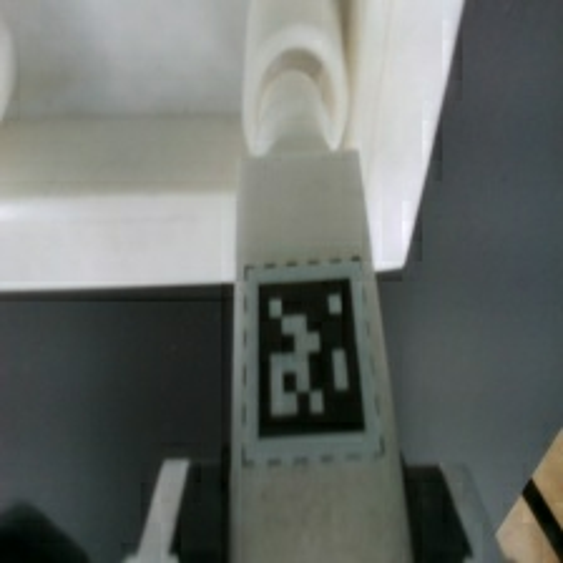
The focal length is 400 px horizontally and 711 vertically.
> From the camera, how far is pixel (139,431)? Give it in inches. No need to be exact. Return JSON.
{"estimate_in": 10}
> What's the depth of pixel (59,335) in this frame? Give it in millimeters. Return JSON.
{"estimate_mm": 215}
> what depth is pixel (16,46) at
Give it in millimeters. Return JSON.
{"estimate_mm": 138}
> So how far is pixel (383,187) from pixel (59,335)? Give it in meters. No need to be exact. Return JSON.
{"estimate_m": 0.18}
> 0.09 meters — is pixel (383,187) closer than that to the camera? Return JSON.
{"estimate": false}
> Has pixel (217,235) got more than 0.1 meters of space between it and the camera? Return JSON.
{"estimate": true}
